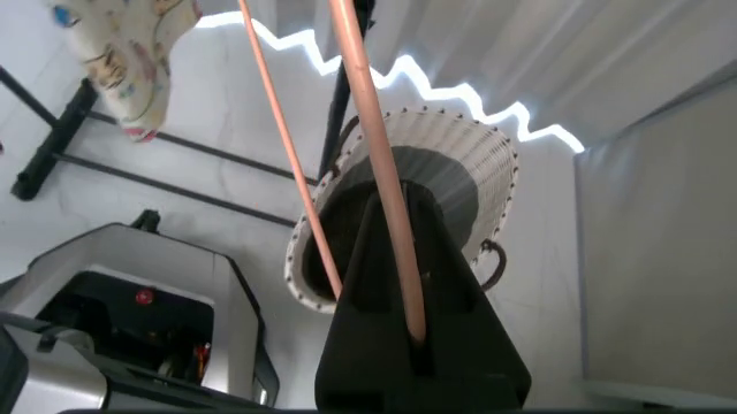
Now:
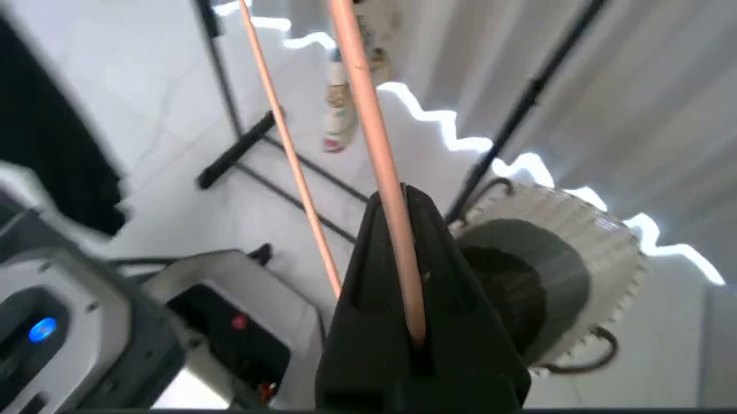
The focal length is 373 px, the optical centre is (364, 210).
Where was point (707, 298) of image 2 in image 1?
[576, 167]
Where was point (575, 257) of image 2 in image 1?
[459, 168]
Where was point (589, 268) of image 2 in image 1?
[473, 178]
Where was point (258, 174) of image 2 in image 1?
[95, 162]
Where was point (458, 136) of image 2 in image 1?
[325, 57]
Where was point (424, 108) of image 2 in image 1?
[278, 35]
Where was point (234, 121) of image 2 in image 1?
[35, 108]
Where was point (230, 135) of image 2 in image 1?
[39, 124]
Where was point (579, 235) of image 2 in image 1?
[458, 147]
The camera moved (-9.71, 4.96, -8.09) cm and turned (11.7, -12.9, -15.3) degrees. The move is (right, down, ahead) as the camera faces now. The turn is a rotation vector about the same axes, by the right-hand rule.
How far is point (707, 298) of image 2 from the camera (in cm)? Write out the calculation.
In image 1: (576, 167)
Lens distortion: too large to triangulate
Depth ≈ 116.5 cm
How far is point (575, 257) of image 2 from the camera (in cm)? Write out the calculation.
In image 1: (459, 168)
Lens distortion: small
Corrected for the turn = (459, 168) rotated by (-11.7, 12.9, 15.3) degrees = (554, 285)
Disparity in y = 285 − 257 = 28 px
Pixels from centre = 285 − 210 = 75 px
Depth = (focal length × move down − pixels from centre × move ahead) ÷ disparity = (373 × 4.96 − 75 × (-8.09)) ÷ 28 = (1850.08 − (-606.75)) ÷ 28 = 2456.83 ÷ 28 = 87.7 cm
